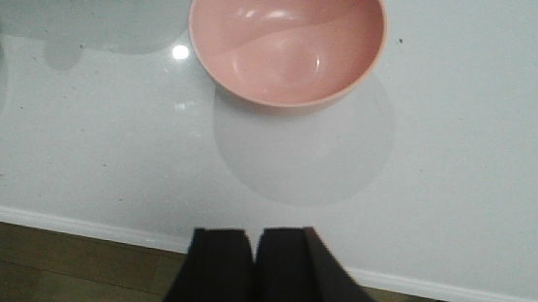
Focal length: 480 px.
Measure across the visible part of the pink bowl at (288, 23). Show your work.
True size ≈ 13.4 cm
Edge pixels: (189, 25), (384, 25)
Apparent size = 384 − 189 = 195 px
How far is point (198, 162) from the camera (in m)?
0.347
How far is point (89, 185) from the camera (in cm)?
34.0
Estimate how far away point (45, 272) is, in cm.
111.3
